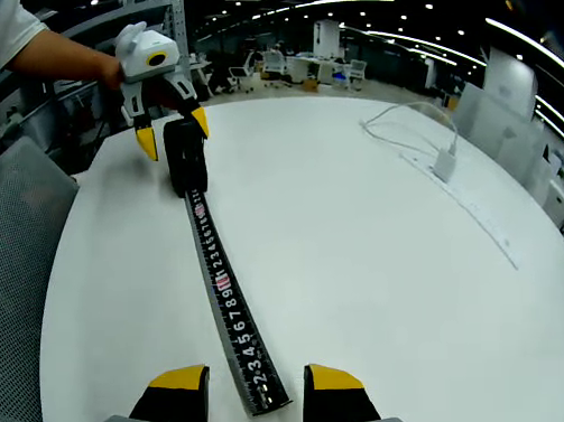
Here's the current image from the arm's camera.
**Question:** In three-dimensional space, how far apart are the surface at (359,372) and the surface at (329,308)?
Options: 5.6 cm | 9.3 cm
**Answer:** 5.6 cm

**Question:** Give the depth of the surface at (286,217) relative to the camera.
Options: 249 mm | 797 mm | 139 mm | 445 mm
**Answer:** 249 mm

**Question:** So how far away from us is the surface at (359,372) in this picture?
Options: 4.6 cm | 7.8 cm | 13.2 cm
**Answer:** 13.2 cm

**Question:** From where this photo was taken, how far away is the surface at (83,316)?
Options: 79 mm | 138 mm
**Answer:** 138 mm

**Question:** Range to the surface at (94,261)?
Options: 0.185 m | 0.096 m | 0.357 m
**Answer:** 0.185 m

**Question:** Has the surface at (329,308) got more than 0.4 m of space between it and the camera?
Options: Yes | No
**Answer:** No

